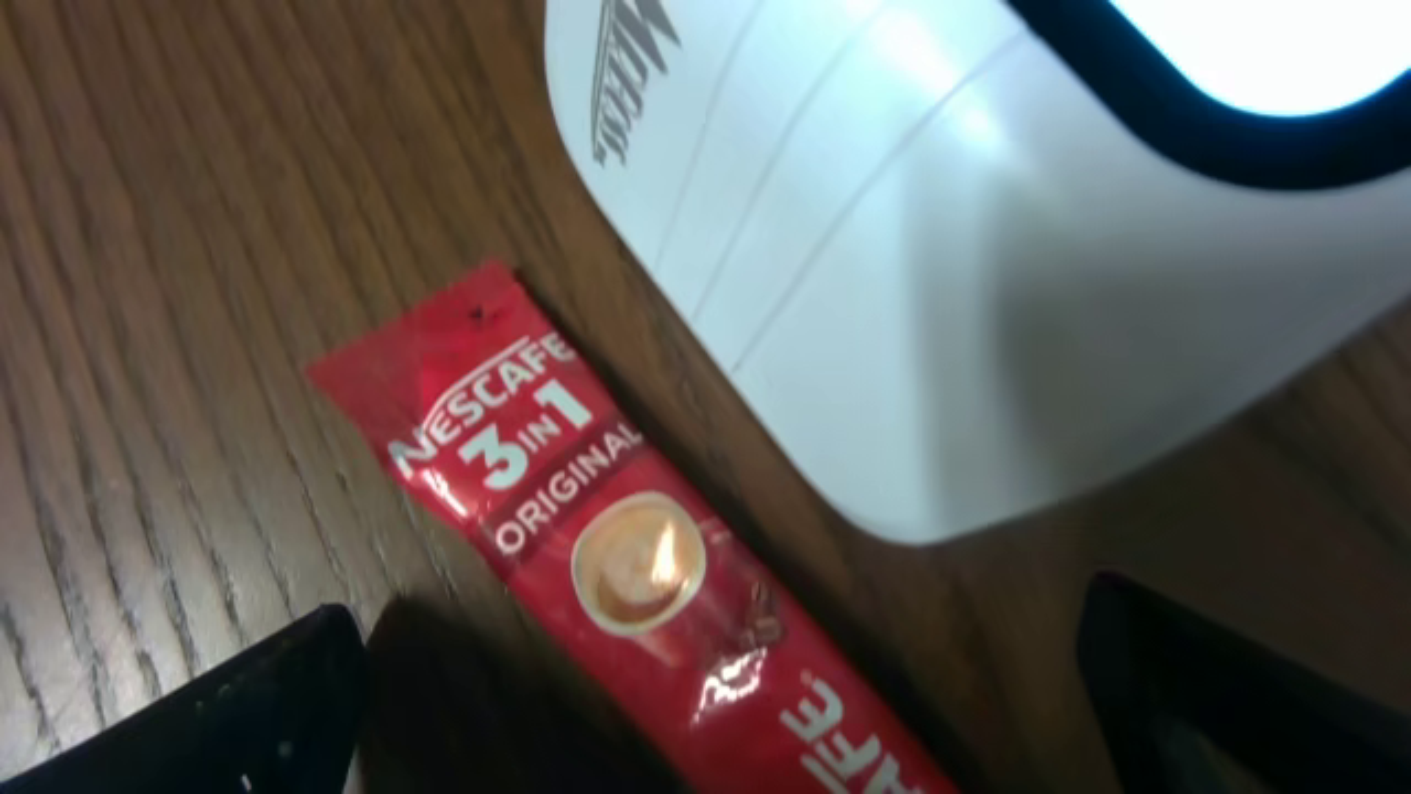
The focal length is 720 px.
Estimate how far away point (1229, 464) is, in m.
0.118
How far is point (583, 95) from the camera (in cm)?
9.9
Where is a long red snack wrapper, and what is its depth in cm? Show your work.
Pixel: (477, 404)
Edge pixels: (561, 640), (711, 510)
Size in pixels = √((711 − 561)² + (640 − 510)²) = 198 px
Real size ≈ 2.8 cm
Distance = focal length × real size / size in pixels = 720 × 2.8 / 198 = 10.2 cm
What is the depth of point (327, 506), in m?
0.105
